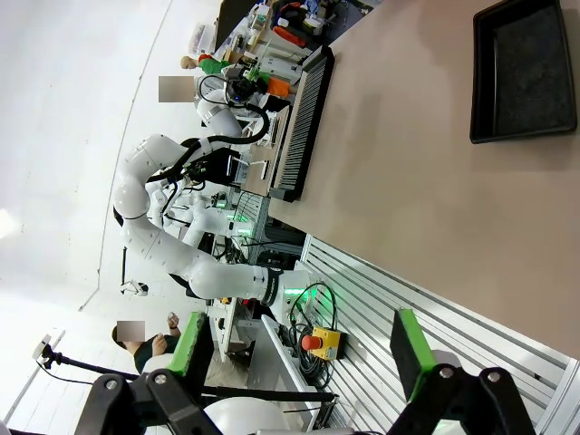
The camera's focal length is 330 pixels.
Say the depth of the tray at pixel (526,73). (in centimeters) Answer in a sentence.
In this image, the depth of the tray at pixel (526,73) is roughly 26 cm.
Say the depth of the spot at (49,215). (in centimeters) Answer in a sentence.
In this image, the depth of the spot at (49,215) is roughly 437 cm.
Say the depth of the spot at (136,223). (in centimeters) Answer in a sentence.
In this image, the depth of the spot at (136,223) is roughly 93 cm.
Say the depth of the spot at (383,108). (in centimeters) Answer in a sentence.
In this image, the depth of the spot at (383,108) is roughly 58 cm.
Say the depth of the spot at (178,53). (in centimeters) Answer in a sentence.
In this image, the depth of the spot at (178,53) is roughly 464 cm.
